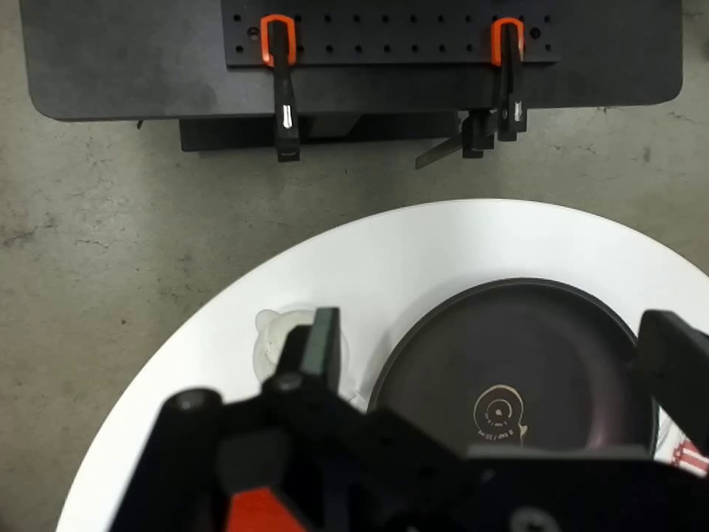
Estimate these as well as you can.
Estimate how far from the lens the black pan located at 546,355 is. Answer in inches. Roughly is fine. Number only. 23
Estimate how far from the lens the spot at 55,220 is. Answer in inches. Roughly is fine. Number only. 50
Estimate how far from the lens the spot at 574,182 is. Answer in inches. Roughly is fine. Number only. 57
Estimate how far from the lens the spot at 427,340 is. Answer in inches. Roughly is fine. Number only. 22
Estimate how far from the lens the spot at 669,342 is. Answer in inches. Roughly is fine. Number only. 6
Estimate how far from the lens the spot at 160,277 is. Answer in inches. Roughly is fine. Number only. 51
